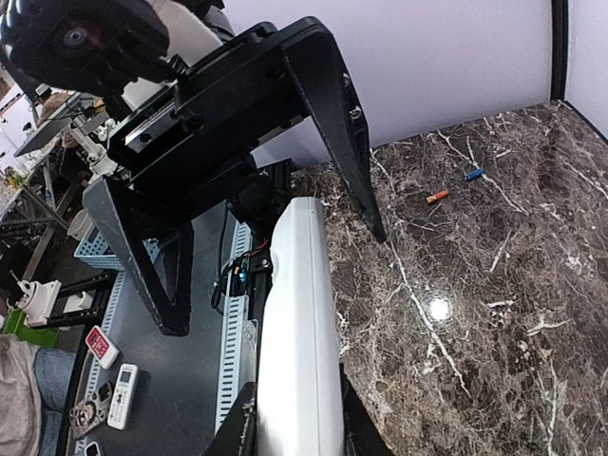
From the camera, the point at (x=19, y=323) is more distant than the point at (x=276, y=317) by one thousand five hundred eighty-nine millimetres.
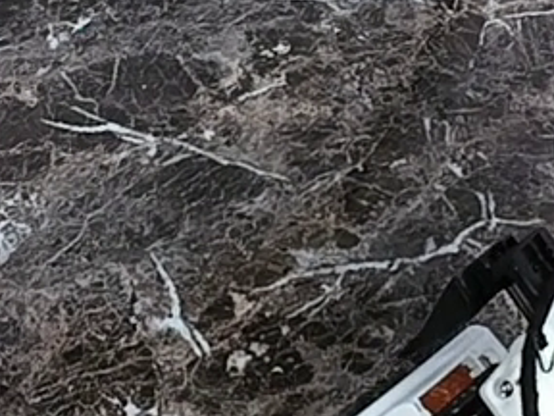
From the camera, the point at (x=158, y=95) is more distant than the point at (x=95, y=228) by sixty-seven millimetres.
